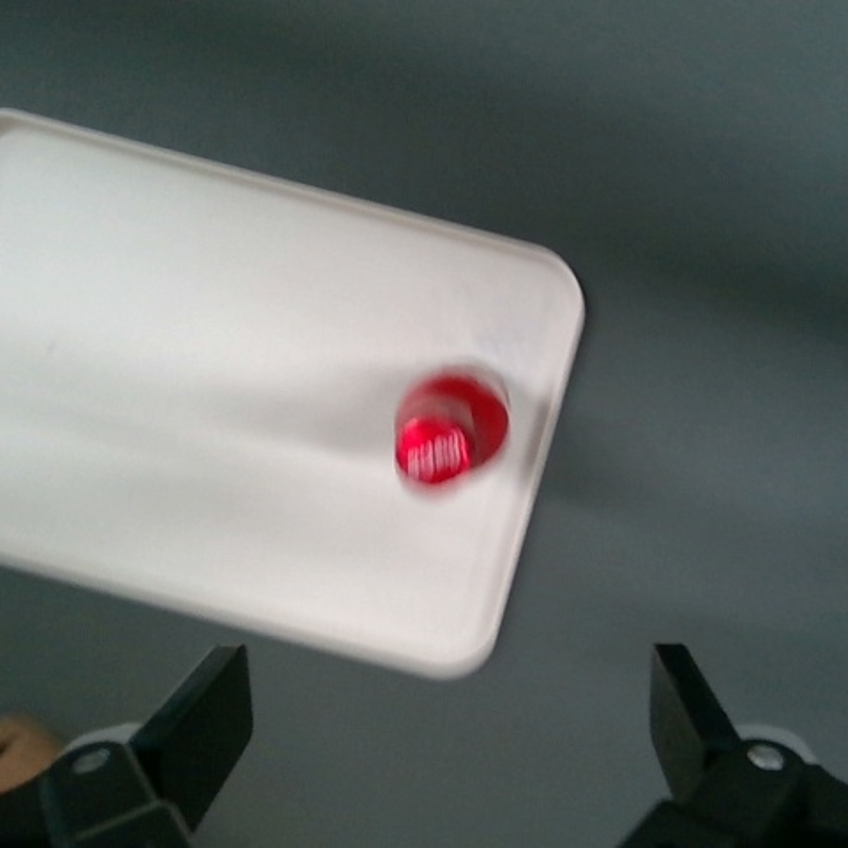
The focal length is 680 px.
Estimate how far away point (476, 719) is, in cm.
44.2
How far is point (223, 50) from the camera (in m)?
0.390
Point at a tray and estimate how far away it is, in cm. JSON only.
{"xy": [143, 354], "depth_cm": 41.2}
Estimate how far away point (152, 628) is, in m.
0.436
